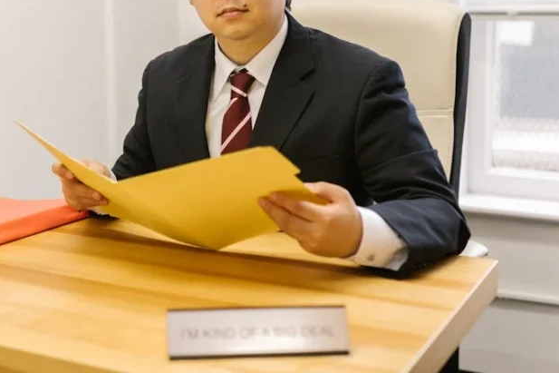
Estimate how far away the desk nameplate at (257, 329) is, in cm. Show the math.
Edge pixels: (166, 335), (348, 329)
True span ≈ 17.8 cm
Apparent span = √((348 - 166)² + (335 - 329)²) = 182 px
Focal length ≈ 870 px
Distance = focal length · true span / apparent span = 870 · 17.8 / 182 = 85.1 cm
